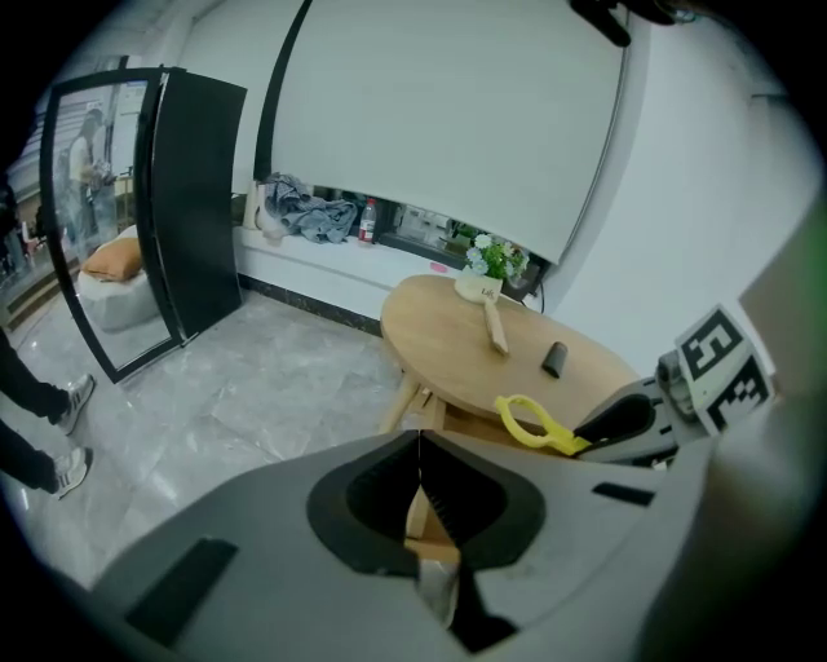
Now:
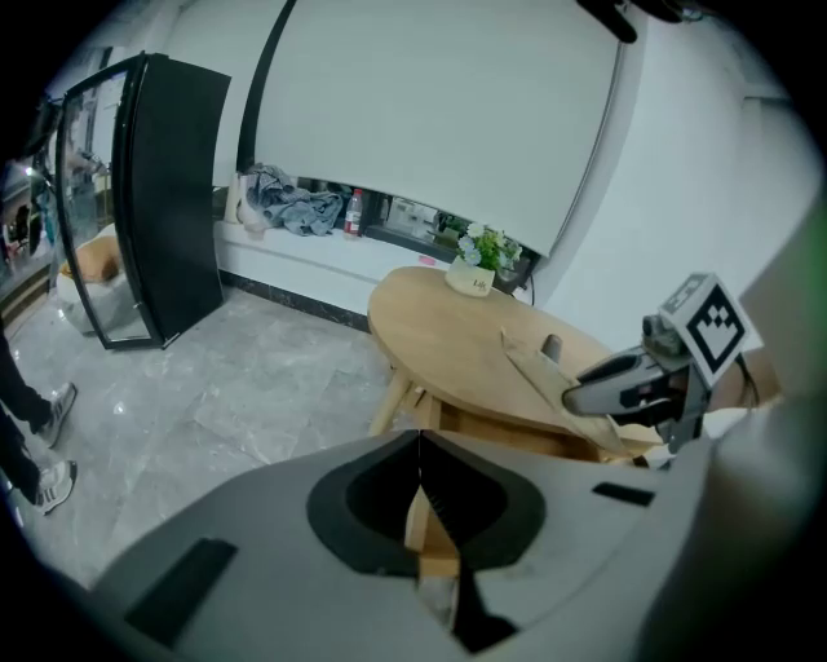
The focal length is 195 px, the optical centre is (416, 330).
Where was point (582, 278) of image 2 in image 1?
[591, 286]
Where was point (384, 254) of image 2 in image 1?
[397, 261]
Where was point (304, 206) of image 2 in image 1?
[320, 214]
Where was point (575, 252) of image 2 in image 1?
[584, 260]
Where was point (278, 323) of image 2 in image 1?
[294, 326]
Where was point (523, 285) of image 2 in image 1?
[534, 292]
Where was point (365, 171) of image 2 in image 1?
[378, 179]
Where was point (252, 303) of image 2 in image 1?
[270, 306]
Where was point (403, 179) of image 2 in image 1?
[414, 187]
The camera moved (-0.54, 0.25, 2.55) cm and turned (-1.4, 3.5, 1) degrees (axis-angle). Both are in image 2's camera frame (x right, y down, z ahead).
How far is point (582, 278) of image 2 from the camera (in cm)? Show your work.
Match in image 1: (591, 286)
Lens distortion: too large to triangulate
Estimated depth ≈ 65.2 cm
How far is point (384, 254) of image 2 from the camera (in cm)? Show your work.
Match in image 1: (397, 261)
Lens distortion: small
With the camera's turn undone = (397, 261) rotated by (1.4, -3.5, -1) degrees = (383, 255)
Disparity in x = 383 - 384 = -1 px, too small to triangulate
Estimated depth ≈ 82.1 cm
